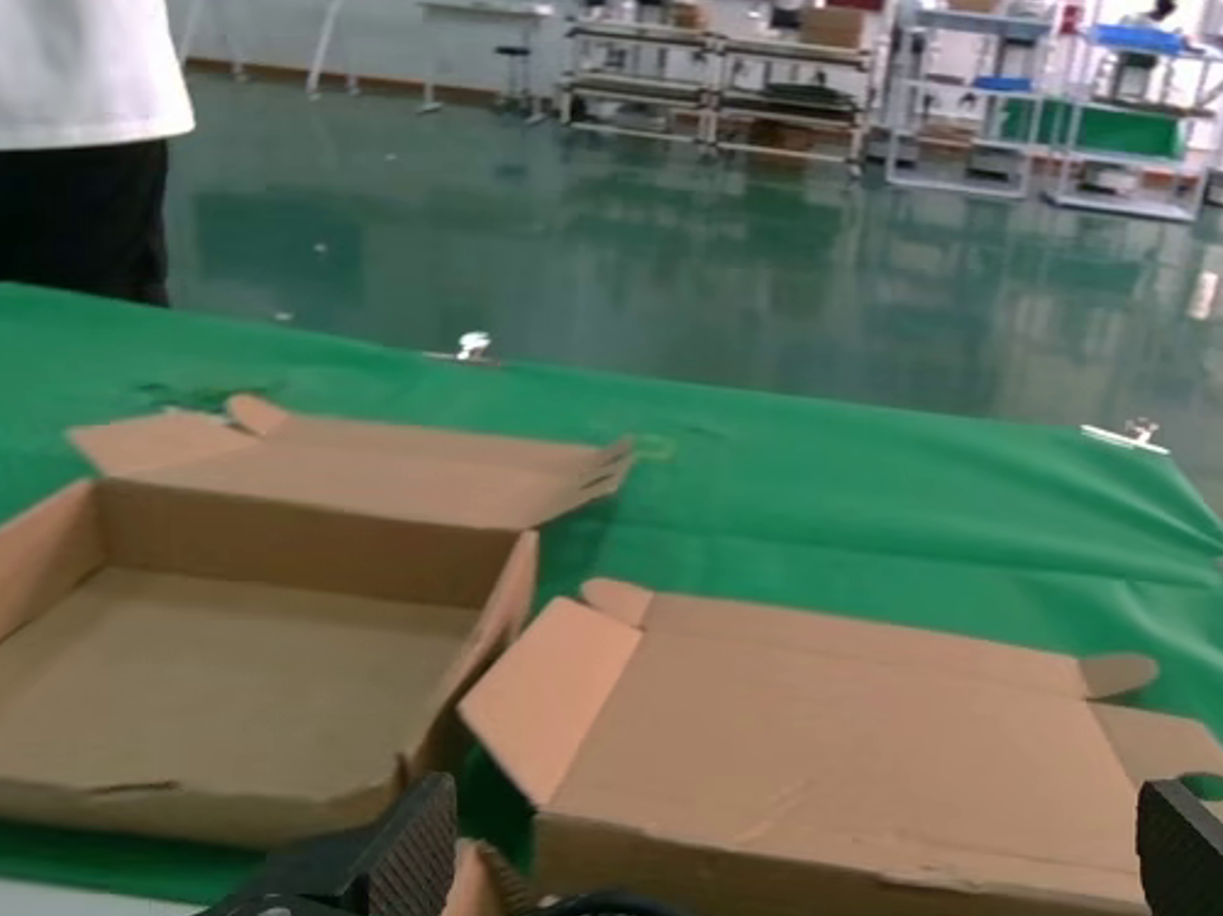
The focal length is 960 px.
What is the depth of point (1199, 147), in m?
6.530
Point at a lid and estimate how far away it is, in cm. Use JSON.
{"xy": [264, 453], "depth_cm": 64.4}
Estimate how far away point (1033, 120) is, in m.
6.299
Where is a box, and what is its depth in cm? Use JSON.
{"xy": [223, 643], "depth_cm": 46.8}
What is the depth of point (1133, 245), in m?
5.712
